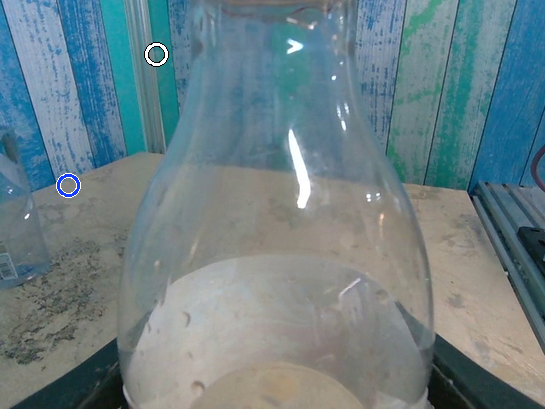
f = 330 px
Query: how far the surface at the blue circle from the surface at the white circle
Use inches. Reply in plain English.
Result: The segment joining the surface at the blue circle and the surface at the white circle has a length of 14.5 inches.
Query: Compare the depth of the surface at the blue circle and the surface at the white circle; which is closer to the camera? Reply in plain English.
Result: Weighing the surface at the blue circle against the surface at the white circle for camera distance, the nearer is the surface at the blue circle.
